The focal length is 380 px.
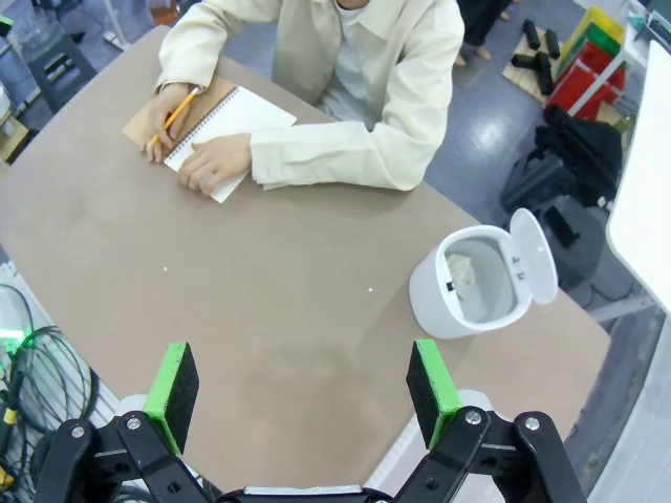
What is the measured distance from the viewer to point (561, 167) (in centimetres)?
124.1

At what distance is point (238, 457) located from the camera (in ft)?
1.627

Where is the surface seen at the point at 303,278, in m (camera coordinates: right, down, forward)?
(-0.050, 0.027, 0.578)

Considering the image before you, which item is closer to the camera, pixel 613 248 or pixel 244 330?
pixel 244 330

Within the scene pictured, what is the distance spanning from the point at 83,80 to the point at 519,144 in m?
2.410

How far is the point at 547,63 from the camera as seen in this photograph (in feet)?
6.085

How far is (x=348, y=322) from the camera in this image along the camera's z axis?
0.564 m

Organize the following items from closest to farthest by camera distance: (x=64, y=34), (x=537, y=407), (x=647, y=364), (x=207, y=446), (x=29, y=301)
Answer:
(x=207, y=446), (x=537, y=407), (x=29, y=301), (x=64, y=34), (x=647, y=364)

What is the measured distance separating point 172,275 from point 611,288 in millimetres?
1967

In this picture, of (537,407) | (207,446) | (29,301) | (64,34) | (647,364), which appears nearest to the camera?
(207,446)

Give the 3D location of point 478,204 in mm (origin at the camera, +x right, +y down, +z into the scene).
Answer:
(649, -254, 1649)

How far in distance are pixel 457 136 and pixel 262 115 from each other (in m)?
1.361

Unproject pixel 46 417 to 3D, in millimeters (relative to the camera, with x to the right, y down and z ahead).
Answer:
(-614, 333, 590)

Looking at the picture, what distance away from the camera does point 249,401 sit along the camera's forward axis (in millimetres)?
521

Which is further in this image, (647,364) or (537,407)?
(647,364)

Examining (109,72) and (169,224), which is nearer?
(169,224)

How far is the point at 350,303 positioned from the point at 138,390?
357mm

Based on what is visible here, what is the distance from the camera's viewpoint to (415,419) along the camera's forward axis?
0.525 m

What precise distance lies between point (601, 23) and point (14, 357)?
3137mm

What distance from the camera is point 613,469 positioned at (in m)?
1.226

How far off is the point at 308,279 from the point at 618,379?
177.4 centimetres

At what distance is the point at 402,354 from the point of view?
0.556 meters

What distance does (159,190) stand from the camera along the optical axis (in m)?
0.600
